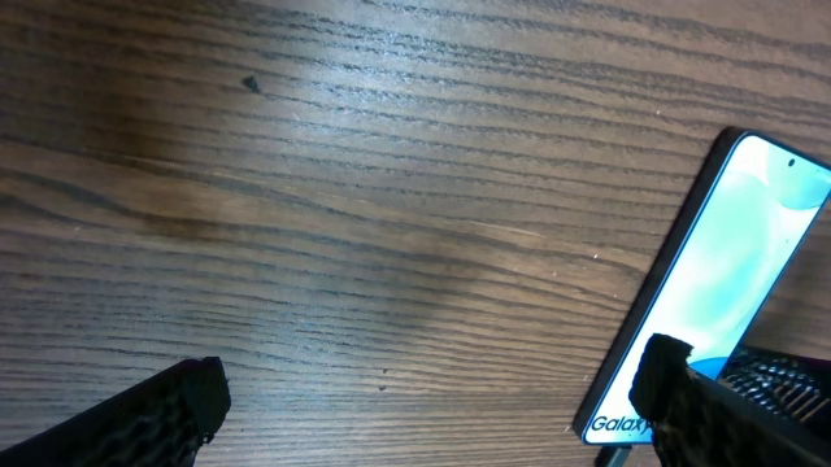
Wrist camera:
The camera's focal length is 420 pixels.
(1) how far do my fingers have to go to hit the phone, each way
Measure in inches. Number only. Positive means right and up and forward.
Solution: [6, 0, 4]
